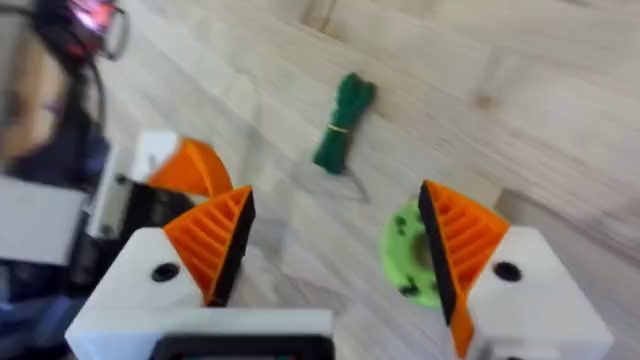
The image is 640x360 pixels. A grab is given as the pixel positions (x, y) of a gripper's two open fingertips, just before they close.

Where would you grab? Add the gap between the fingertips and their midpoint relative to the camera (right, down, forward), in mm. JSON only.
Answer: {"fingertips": [[325, 121], [364, 145]], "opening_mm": 57, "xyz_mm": [20, -42, 371]}

